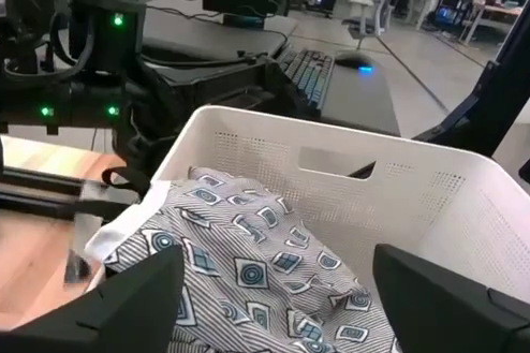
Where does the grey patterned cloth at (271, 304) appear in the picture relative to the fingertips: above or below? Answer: Below
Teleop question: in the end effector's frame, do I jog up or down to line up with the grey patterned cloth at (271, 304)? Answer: Down
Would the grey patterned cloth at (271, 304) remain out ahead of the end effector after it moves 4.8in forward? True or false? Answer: False
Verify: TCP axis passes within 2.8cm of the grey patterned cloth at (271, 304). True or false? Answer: False
